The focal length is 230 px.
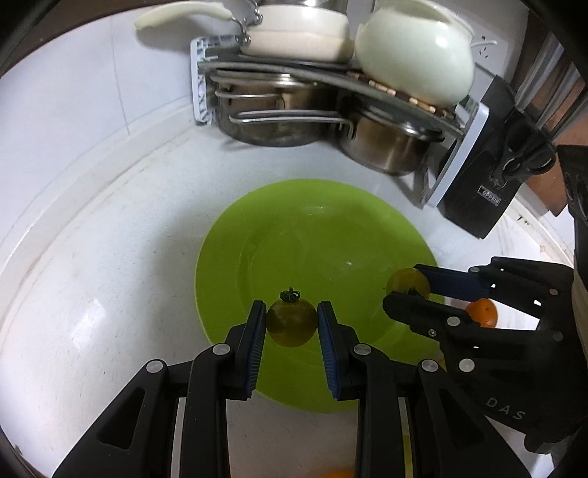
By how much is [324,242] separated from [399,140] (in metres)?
0.187

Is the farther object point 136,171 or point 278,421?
point 136,171

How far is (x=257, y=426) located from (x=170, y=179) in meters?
0.286

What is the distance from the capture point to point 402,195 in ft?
0.932

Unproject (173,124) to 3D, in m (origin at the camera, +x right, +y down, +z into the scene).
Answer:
(-0.195, -0.207, 0.295)

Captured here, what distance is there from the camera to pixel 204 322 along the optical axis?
14.2cm

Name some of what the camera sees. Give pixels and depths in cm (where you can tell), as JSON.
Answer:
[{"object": "cream pan", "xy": [294, 31]}, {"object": "black knife block", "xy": [488, 183]}, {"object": "white corner rack", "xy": [200, 81], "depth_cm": 26.3}, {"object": "round lime-green plastic plate", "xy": [330, 242], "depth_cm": 21.4}, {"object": "small orange round fruit", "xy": [481, 312], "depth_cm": 15.4}]

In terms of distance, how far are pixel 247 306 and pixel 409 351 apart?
0.133m

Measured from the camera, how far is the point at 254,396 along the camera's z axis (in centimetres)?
13.5

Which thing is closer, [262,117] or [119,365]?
[119,365]

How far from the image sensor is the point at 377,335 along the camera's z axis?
16.5 cm

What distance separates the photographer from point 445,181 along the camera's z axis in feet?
0.704

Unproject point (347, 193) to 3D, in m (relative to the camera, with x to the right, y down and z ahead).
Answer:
(0.061, -0.062, 0.238)

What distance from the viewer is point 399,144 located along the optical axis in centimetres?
26.2

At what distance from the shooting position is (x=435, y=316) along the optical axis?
3.65 inches

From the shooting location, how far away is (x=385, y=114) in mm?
236

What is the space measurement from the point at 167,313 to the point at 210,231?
0.260ft

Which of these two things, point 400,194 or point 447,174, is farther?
point 400,194
